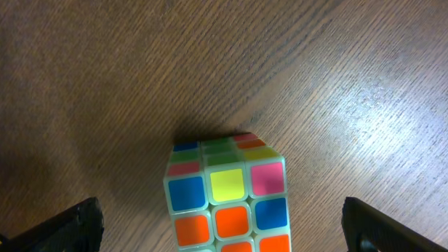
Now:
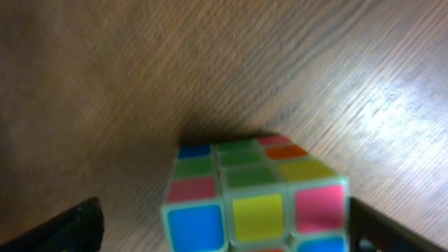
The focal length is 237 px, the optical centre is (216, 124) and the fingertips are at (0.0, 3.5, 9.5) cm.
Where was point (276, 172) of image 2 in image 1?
[239, 156]
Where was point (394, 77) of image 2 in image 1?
[335, 88]
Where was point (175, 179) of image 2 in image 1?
[172, 163]
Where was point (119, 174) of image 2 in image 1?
[127, 166]
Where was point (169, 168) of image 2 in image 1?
[165, 161]
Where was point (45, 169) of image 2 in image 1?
[69, 163]
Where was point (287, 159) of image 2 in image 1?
[249, 148]
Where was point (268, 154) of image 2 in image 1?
[238, 146]
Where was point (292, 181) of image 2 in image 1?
[248, 160]
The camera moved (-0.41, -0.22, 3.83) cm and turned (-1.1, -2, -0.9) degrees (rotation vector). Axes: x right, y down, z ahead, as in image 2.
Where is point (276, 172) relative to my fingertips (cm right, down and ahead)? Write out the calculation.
In image 1: (239, 156)
Lens distortion: small
Without the rotation = (239, 156) rotated by (1.1, 2, 0.9) degrees = (247, 152)
Disparity in x = 247 - 276 = -29 px
Pixels from centre = 247 - 216 = 31 px
Depth = (focal length × move right - pixels from centre × move ahead) / disparity = (237 × (-0.41) - 31 × 3.83) / (-29) = (-97.17 - 118.73) / (-29) = -215.9 / (-29) = 7.4 cm
Right of the camera = (x - centre x) × depth / focal length = (276 - 216) × 7.4 / 237 = 1.9 cm
Down from the camera = (y - centre y) × depth / focal length = (172 - 124) × 7.4 / 237 = 1.5 cm
Offset = (right, down, depth) - fingertips = (1.9, 1.5, 7.4) - (0.0, 3.5, 9.5) = (1.9, -2.0, -2.1) cm
Is that point where the fingertips would close? no
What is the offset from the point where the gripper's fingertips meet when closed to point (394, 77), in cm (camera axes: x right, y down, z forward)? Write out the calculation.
In image 1: (335, 88)
Lens distortion: small
Without the rotation = (335, 88) rotated by (1.1, 2, 0.9) degrees = (347, 85)
Disparity in x = 347 - 394 = -47 px
Pixels from centre = 347 - 216 = 131 px
Depth = (focal length × move right - pixels from centre × move ahead) / disparity = (237 × (-0.41) - 131 × 3.83) / (-47) = (-97.17 - 501.73) / (-47) = -598.9 / (-47) = 12.7 cm
Right of the camera ≈ 9.7 cm
Down from the camera ≈ -2.5 cm
Offset = (right, down, depth) - fingertips = (9.7, -2.5, 12.7) - (0.0, 3.5, 9.5) = (9.7, -6.0, 3.2) cm
Is that point where the fingertips would close? no
